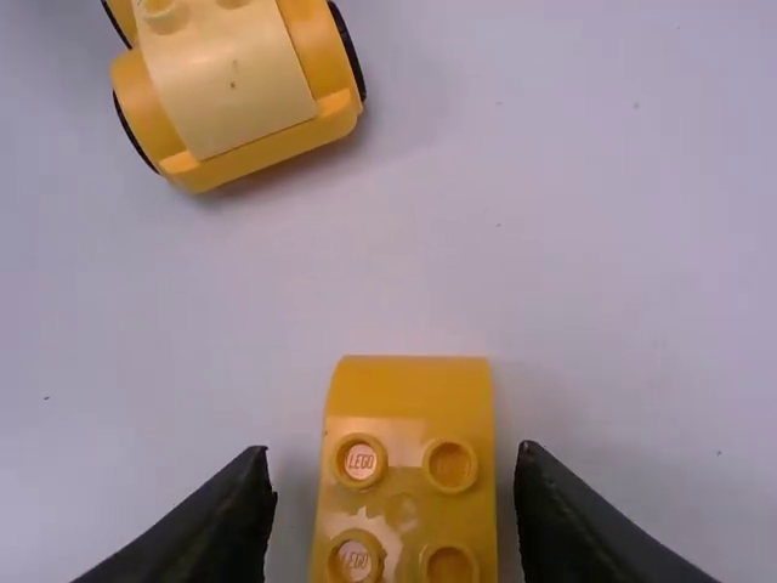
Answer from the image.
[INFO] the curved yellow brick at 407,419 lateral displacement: Right by 0.1 in
